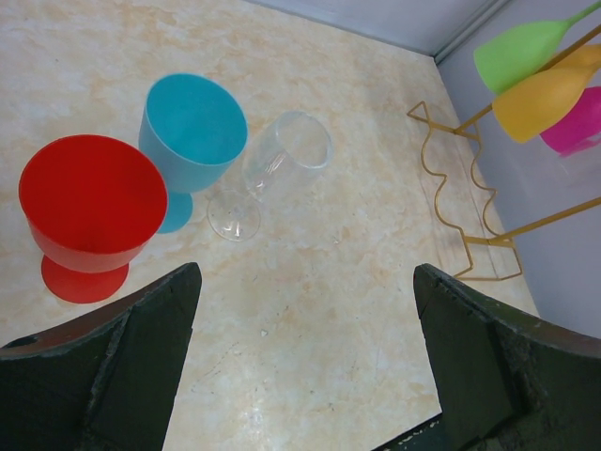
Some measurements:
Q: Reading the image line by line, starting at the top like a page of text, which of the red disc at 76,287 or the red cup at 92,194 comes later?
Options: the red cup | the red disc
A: the red disc
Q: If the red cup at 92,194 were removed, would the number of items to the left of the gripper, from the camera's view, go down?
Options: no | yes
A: yes
